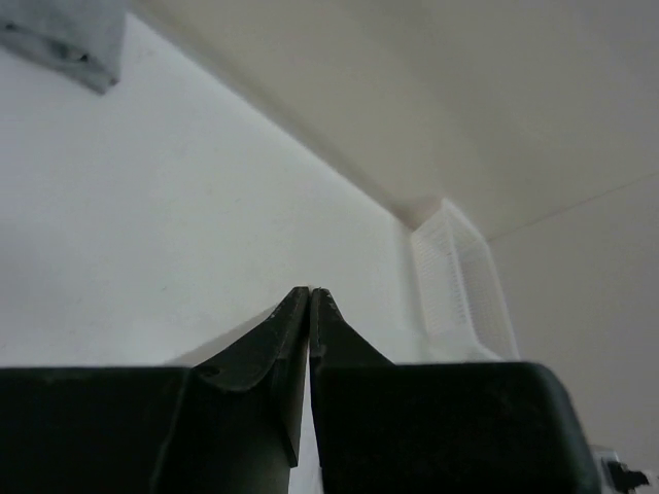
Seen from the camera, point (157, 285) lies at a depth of 401mm.
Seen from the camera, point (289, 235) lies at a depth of 587mm.
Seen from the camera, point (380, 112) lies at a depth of 697mm.
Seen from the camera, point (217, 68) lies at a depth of 608mm.
